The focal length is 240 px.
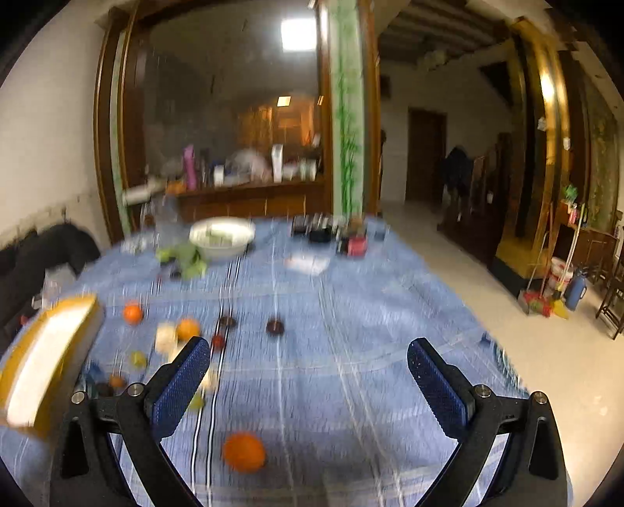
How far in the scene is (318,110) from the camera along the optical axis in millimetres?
1116

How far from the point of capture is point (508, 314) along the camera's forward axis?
1356 millimetres

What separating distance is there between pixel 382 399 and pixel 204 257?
1.483ft

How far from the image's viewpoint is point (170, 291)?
1.254 feet

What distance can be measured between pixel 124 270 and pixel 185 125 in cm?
109.9

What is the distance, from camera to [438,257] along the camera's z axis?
221.0cm

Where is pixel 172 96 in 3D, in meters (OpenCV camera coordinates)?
(-0.829, -1.048, 0.996)

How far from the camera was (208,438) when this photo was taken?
0.171 metres

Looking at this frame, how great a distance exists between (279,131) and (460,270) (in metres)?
1.975

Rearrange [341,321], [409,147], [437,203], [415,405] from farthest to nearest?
1. [437,203]
2. [409,147]
3. [341,321]
4. [415,405]

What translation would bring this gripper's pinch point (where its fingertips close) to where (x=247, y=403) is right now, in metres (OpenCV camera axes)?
(-0.064, 0.102, 0.084)

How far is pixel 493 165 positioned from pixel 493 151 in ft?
0.991

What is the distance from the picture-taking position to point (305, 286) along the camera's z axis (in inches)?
16.29

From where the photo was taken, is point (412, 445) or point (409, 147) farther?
point (409, 147)

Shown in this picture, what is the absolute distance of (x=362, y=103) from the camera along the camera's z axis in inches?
42.89

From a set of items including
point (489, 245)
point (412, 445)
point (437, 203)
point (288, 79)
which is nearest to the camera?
point (412, 445)

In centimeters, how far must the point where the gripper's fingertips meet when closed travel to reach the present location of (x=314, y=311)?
22.3

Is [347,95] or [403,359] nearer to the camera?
[403,359]

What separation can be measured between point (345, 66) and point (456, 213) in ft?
8.957

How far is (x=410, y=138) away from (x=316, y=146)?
3552mm

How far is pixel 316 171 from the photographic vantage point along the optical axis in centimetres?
113.3

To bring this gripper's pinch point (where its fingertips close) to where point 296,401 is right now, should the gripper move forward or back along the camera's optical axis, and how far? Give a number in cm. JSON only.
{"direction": "forward", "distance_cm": 8.8}

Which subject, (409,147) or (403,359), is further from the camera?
(409,147)

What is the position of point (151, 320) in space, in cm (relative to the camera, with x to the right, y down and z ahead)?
(-25.7, 8.5, 32.4)

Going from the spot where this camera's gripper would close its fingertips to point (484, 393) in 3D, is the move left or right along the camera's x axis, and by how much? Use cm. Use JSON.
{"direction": "right", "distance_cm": 5.9}

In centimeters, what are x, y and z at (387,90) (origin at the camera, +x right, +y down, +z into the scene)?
(142.8, -324.0, 327.5)

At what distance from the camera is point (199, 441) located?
6.54 inches
